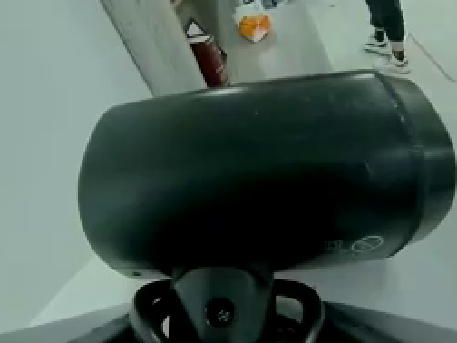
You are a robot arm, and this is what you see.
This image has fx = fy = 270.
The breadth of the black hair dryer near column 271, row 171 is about 2.4 in.
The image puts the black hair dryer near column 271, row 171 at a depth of 2.9 in.
